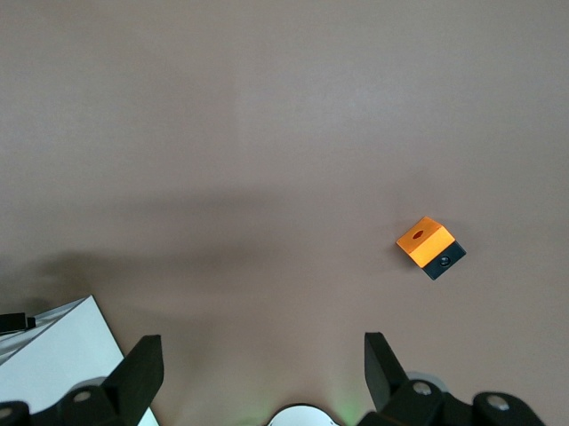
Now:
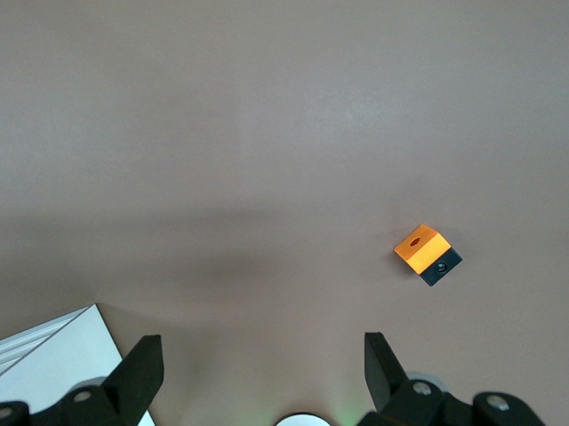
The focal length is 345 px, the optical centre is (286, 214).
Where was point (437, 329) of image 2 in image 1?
[439, 322]
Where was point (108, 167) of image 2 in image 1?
[102, 156]
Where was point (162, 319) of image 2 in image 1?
[160, 310]
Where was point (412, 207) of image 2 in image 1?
[416, 198]
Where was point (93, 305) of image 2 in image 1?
[90, 296]
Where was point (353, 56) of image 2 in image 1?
[357, 41]
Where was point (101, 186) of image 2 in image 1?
[96, 176]
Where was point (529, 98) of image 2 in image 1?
[540, 87]
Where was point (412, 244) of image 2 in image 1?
[415, 237]
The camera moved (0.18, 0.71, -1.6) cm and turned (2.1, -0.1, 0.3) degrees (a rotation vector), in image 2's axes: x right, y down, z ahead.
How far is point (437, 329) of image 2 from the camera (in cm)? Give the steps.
Match in image 1: (439, 322)
Lens distortion: small
Corrected for the turn = (439, 322) rotated by (-2.1, 0.1, -0.3) degrees = (442, 335)
Shift in y = 335 - 329 = 6 px, too small to triangulate
Estimated depth ≈ 67.2 cm
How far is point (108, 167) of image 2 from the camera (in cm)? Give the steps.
Match in image 1: (102, 156)
Lens distortion: small
Corrected for the turn = (102, 156) rotated by (-2.1, 0.1, -0.3) degrees = (103, 170)
Shift in x = 103 - 108 = -5 px, too small to triangulate
Estimated depth ≈ 62.4 cm
